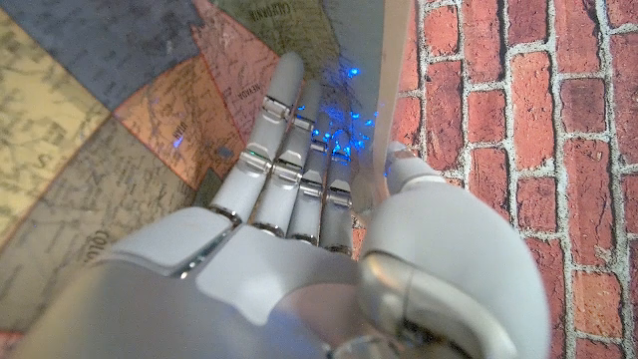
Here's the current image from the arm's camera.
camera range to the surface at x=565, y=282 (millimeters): 346
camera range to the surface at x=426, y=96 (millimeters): 413
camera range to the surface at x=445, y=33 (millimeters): 411
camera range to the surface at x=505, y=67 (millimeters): 383
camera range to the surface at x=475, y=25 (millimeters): 399
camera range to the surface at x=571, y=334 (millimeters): 341
